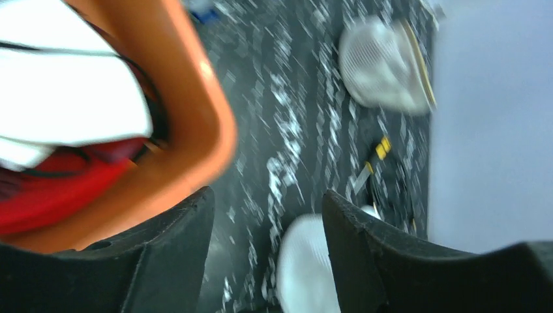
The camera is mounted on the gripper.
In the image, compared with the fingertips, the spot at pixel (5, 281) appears lower.
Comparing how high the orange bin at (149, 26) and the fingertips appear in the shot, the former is higher.
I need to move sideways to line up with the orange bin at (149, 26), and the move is 4.3 in to the left.
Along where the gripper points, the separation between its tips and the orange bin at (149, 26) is 6.9 in.
